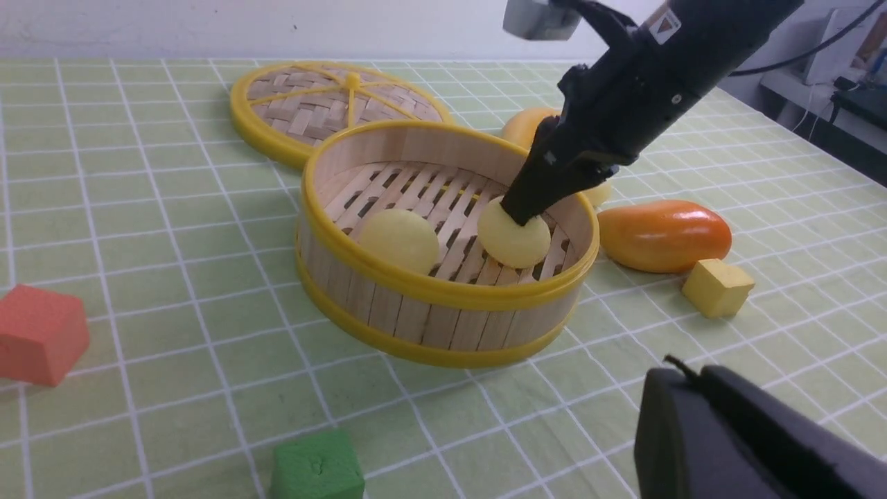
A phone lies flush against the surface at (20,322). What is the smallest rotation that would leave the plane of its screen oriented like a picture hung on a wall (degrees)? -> 88°.
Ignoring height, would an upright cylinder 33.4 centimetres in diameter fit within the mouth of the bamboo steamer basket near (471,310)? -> No.
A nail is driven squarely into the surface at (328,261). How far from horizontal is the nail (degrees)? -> 3°.
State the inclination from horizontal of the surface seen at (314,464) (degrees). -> 1°.
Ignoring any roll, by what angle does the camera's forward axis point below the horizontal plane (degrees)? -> 35°.
